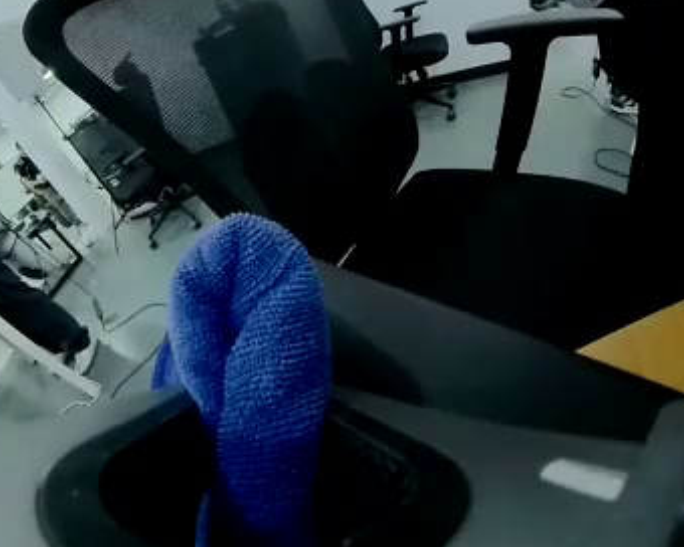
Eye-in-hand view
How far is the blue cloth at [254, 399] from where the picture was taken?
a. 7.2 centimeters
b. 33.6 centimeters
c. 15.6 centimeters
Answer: a
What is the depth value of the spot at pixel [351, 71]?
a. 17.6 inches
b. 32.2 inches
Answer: a
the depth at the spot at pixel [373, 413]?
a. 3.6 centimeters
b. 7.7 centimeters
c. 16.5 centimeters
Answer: b
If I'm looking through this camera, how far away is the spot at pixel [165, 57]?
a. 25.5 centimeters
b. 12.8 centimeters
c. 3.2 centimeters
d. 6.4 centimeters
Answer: a
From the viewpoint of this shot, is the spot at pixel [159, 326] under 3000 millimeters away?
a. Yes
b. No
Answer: a
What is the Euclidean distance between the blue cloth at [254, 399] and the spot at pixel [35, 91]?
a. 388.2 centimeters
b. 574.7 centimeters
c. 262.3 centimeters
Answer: c
